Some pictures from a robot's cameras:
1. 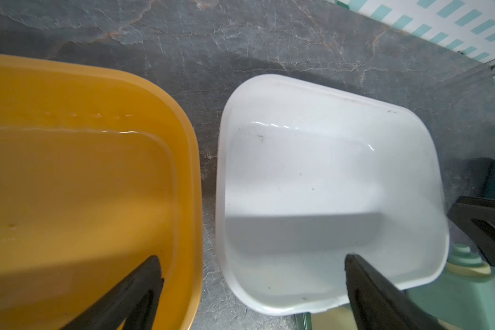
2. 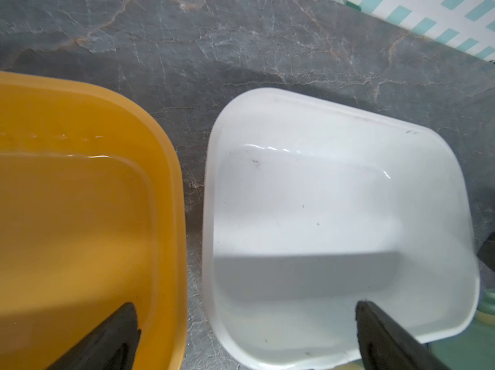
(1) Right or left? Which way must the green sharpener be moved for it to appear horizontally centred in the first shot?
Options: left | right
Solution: left
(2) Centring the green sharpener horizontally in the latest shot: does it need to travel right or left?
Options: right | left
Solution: left
